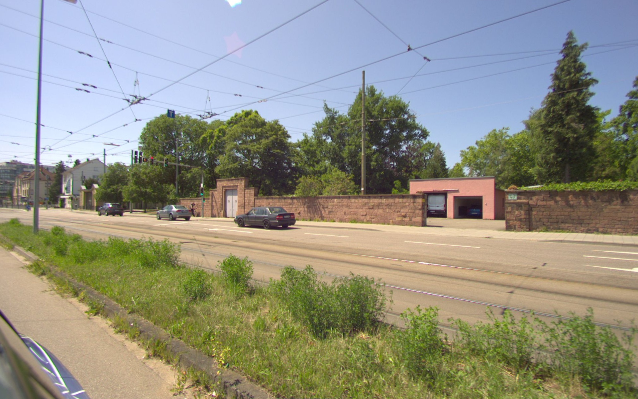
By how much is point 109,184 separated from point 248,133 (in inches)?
1552

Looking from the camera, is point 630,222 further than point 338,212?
No

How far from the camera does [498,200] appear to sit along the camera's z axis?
34.3 m

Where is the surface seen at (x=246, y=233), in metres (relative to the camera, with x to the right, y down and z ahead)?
(-3.94, 2.00, 19.37)

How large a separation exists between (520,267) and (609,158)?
200ft

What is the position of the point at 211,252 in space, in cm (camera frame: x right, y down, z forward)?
(-338, 173, 1091)

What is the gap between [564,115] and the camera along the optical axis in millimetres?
19530

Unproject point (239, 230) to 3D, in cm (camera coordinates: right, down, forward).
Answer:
(-483, 199, 2131)

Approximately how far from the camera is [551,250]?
447 inches

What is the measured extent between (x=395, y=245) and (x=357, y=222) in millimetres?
9910

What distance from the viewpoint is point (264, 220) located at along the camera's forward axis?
2112 centimetres

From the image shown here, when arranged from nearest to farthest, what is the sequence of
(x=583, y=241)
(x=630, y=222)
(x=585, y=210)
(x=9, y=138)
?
(x=583, y=241), (x=630, y=222), (x=585, y=210), (x=9, y=138)

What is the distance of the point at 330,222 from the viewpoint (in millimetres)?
24573

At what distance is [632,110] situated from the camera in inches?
2080

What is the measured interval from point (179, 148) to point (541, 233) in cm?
4508

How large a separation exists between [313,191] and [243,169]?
1465 centimetres

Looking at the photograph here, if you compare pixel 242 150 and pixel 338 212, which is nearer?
pixel 338 212

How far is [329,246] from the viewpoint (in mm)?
12623

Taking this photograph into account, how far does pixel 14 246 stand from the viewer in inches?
434

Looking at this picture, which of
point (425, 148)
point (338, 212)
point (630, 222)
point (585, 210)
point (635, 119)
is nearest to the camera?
point (630, 222)

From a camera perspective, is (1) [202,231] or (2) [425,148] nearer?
(1) [202,231]

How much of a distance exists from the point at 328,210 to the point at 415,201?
271 inches

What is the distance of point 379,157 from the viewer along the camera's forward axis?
133 ft
